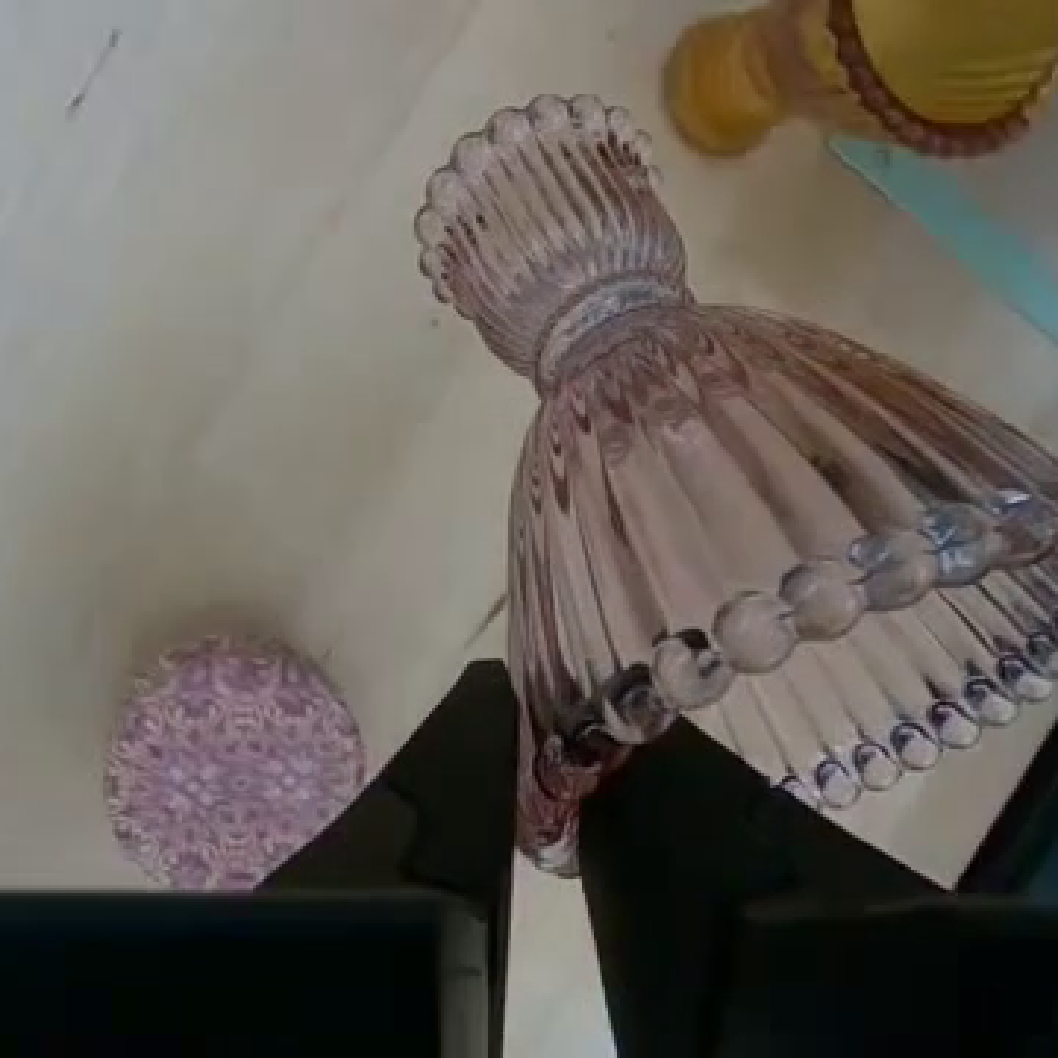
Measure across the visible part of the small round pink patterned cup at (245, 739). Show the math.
Actual size ≈ 6.1 cm
Opposite edges: (119, 843), (326, 673)
Apparent size = √((326 - 119)² + (843 - 673)²) = 268 px
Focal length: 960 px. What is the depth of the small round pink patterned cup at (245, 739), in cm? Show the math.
Depth = focal length · actual size / apparent size = 960 · 6.1 / 268 = 21.9 cm
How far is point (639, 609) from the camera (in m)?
0.085
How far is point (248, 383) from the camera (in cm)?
24.7
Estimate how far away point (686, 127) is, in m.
0.271
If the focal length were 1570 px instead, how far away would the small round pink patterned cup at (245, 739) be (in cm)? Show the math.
Depth = focal length · actual size / apparent size = 1570 · 6.1 / 268 = 35.7 cm
